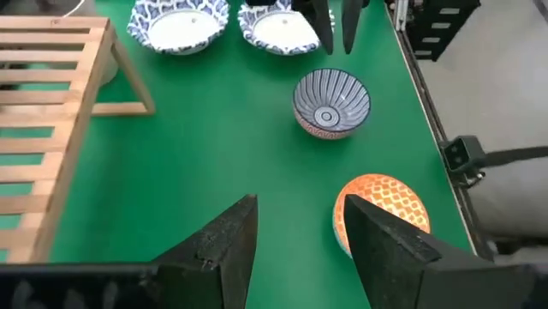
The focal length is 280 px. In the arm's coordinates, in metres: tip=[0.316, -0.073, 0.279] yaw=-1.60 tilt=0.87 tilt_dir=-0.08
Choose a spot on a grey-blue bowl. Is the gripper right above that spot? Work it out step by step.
Grey-blue bowl: pixel (331, 103)
Where the gripper would land: (272, 282)
Offset right in the image ≈ 0.096 m
Offset up in the image ≈ 0.274 m
Image right, in the arm's axes = (cos(yaw), sin(yaw)) = (cos(-1.60), sin(-1.60)) = (-0.029, -1.000)
Image up, in the arm's axes = (-sin(yaw), cos(yaw)) = (1.000, -0.029)
Move = offset right * image right + offset up * image up = 0.096 * (-0.029, -1.000) + 0.274 * (1.000, -0.029) = (0.271, -0.104) m
Target = tip + move = (0.316, -0.073) + (0.271, -0.104) = (0.587, -0.177) m
Distance to move = sqrt(0.271^2 + (-0.104)^2) = 0.290 m
Lined up (within 0.02 m)? 0.290 >= 0.02, so no
